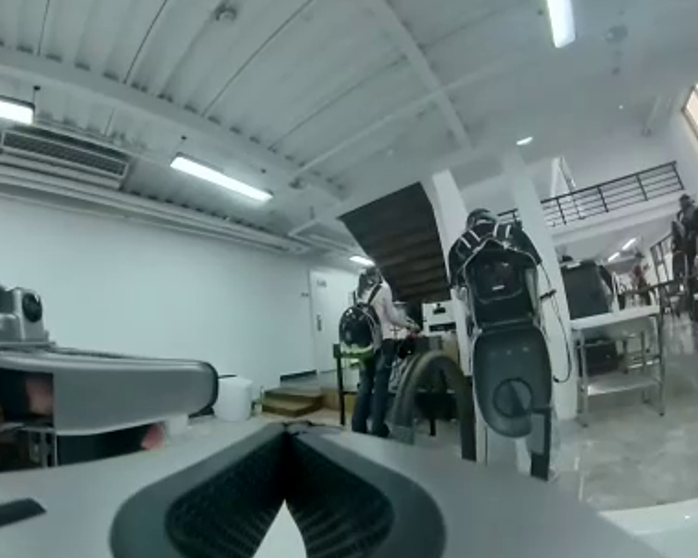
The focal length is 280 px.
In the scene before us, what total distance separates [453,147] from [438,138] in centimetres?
19.1

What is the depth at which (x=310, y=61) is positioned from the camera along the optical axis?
1.787 metres

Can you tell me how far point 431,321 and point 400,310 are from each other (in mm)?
542

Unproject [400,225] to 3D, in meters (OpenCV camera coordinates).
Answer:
(0.766, -0.780, 4.133)

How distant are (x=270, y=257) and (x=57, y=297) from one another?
123.89 inches

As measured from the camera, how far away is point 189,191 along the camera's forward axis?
303.5 centimetres

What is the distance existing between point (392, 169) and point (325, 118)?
3.653 ft

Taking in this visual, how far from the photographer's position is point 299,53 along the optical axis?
1698 mm

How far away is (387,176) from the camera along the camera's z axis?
10.633 feet

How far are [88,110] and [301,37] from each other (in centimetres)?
187.8

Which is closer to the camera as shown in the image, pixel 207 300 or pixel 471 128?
pixel 471 128

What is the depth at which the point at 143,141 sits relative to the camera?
6.712 feet

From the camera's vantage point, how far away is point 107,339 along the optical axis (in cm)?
220.1

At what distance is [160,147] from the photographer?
2.196 metres

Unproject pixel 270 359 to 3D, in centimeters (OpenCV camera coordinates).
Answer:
(-118.8, 125.8, 403.9)

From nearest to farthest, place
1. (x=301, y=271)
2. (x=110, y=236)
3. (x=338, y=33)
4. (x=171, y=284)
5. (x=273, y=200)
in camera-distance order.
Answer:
(x=338, y=33) < (x=110, y=236) < (x=171, y=284) < (x=273, y=200) < (x=301, y=271)

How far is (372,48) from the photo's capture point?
1.771m

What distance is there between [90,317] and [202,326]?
139.4cm

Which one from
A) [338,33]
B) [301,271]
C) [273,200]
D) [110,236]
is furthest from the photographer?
[301,271]

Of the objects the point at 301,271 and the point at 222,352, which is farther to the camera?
the point at 301,271

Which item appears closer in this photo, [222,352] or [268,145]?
[268,145]

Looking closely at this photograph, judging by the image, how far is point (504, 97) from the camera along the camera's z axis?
238.0cm

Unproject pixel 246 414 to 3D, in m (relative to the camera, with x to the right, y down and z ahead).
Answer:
(-1.186, 1.660, 2.964)
